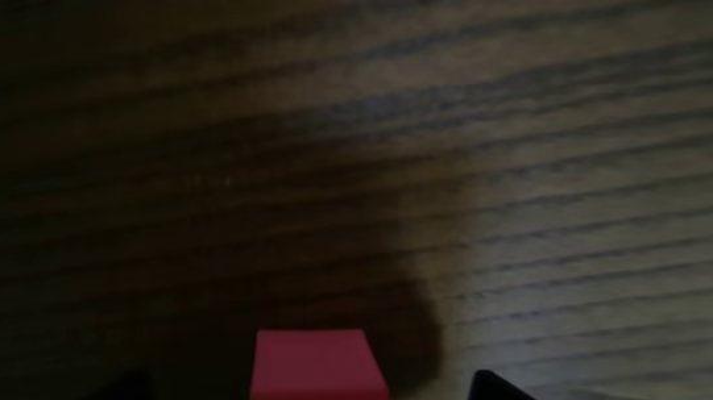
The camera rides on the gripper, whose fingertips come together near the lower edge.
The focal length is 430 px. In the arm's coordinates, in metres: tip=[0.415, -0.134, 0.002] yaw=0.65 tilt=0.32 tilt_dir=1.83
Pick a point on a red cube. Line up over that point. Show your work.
Red cube: pixel (318, 395)
Spot straight below the gripper: (305, 395)
Error right in the picture ≈ 0.001 m
Error up in the picture ≈ 0.012 m
Picture right, in the arm's axes = (cos(yaw), sin(yaw)) = (cos(0.65), sin(0.65)) = (0.796, 0.605)
Picture up, in the arm's axes = (-sin(yaw), cos(yaw)) = (-0.605, 0.796)
Move = error right · picture right + error up · picture up = 0.001 · (0.796, 0.605) + 0.012 · (-0.605, 0.796) = (-0.006, 0.010) m
Goal = tip + move = (0.415, -0.134) + (-0.006, 0.010) = (0.409, -0.124) m
Length of the move = √((-0.006)² + 0.010²) = 0.012 m
Lined up already (within 0.02 m)? 0.012 < 0.02, so yes
